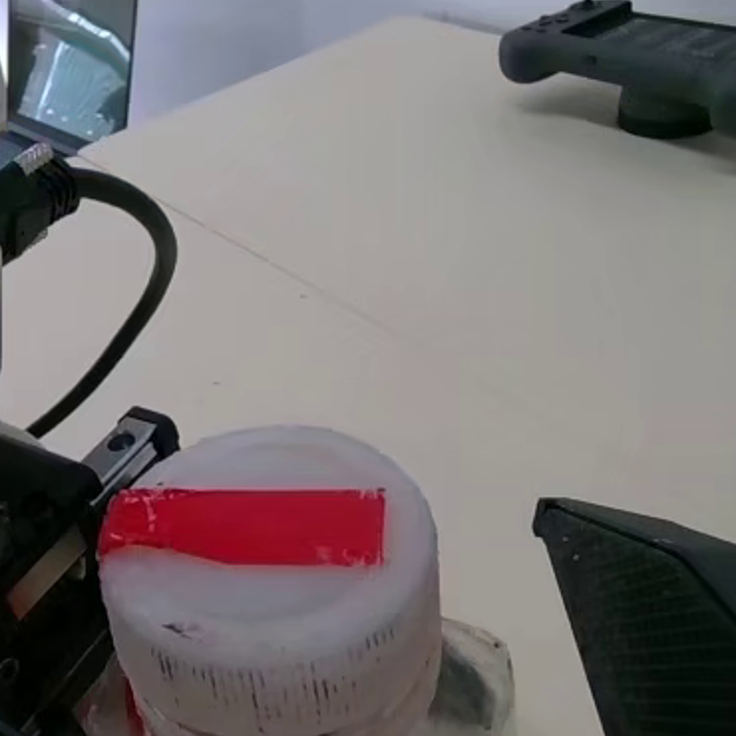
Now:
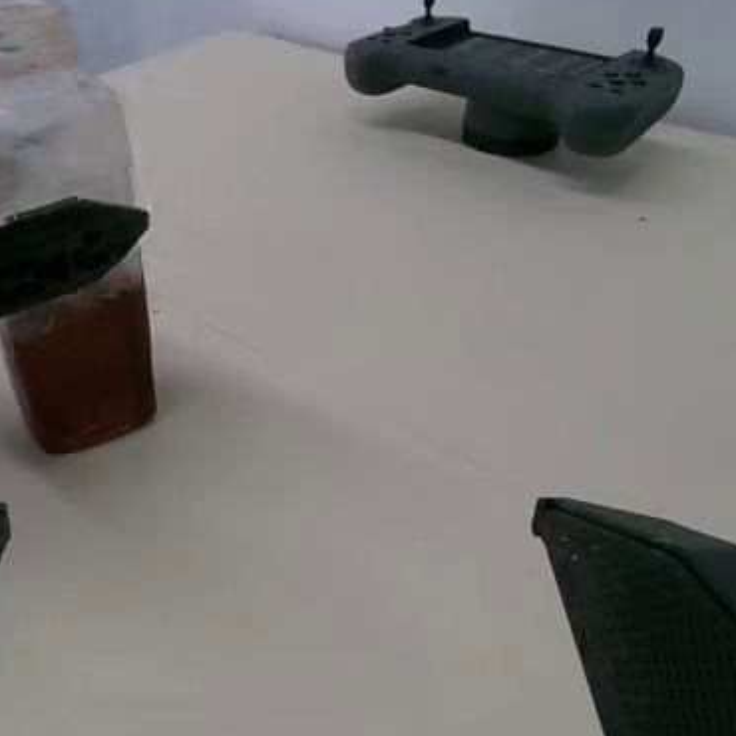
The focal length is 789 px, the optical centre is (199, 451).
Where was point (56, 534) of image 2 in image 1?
hidden
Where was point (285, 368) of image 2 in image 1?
[413, 347]
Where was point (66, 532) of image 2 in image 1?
hidden
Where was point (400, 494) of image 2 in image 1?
[501, 457]
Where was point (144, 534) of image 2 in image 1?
hidden
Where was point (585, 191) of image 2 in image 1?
out of view
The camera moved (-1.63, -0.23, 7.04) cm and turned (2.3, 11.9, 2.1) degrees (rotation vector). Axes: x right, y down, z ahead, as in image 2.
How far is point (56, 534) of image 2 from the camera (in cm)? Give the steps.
Same point in image 1: hidden, so can't triangulate
Depth: about 28.7 cm
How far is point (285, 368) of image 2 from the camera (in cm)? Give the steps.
Same point in image 1: (413, 347)
Lens distortion: small
Without the rotation = (413, 347) rotated by (-2.3, -11.9, -2.1) degrees = (240, 378)
Shift in x = 240 - 285 = -45 px
Pixels from centre = 240 - 199 = 41 px
Depth = (focal length * move right - pixels from centre * move ahead) / shift = (789 * (-1.63) - 41 * 7.04) / (-45) = (-1286.07 - 288.64) / (-45) = -1574.71 / (-45) = 35.0 cm
